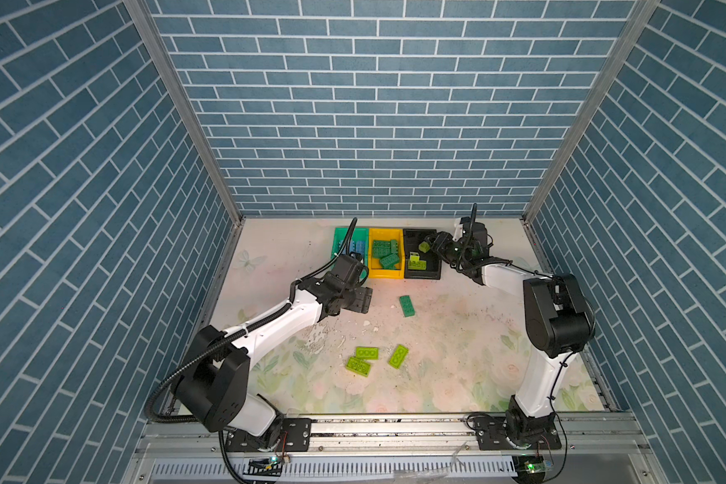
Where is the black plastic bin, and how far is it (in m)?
(415, 238), 1.156 m
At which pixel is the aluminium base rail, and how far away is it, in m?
(349, 451), 0.741 m
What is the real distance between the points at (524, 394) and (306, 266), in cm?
74.2
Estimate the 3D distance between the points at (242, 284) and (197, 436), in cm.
44.7
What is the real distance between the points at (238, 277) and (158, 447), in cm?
49.7
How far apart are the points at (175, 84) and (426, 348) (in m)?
1.030
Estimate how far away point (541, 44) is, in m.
0.798
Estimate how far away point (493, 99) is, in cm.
90.8
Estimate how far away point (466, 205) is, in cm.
123.6
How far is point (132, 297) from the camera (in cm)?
71.8
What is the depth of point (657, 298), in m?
0.714
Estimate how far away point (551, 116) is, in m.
0.954
